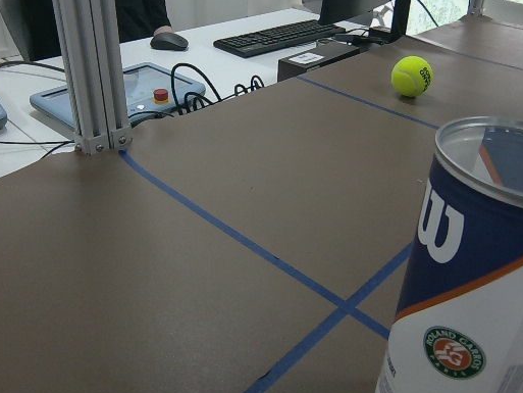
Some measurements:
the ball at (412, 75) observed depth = 79 cm
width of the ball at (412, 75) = 7 cm
